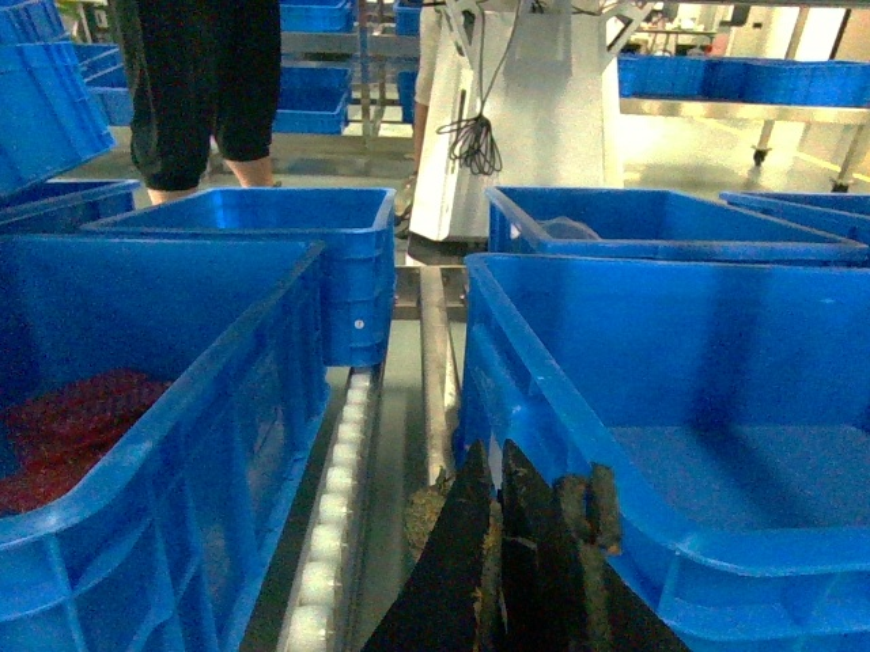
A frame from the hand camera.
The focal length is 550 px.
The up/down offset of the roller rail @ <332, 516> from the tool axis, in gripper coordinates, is 26.0 centimetres down.
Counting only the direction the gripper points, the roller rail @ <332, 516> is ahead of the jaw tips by 21.8 centimetres.
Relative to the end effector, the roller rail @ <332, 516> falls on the left.
